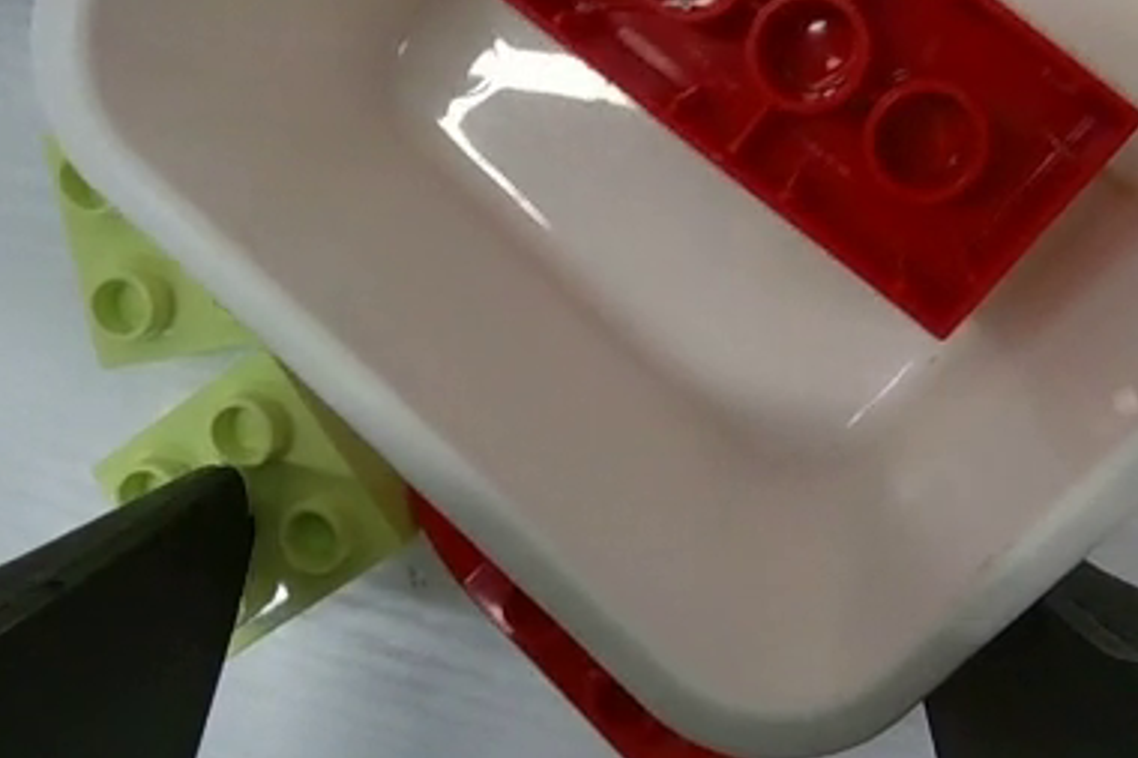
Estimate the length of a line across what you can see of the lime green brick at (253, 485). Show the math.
True span ≈ 3.1 cm
Edge pixels: (185, 402), (336, 587)
Span in pixels = √((336 - 185)² + (587 - 402)²) = 239 px
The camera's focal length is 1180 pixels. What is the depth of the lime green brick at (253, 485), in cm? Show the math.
Distance = focal length · true span / span in pixels = 1180 · 3.1 / 239 = 15.3 cm
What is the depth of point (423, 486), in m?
0.104
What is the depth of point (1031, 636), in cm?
10.1
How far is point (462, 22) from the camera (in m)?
0.155
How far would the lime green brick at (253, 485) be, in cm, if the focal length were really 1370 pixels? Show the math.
Distance = focal length · true span / span in pixels = 1370 · 3.1 / 239 = 17.8 cm
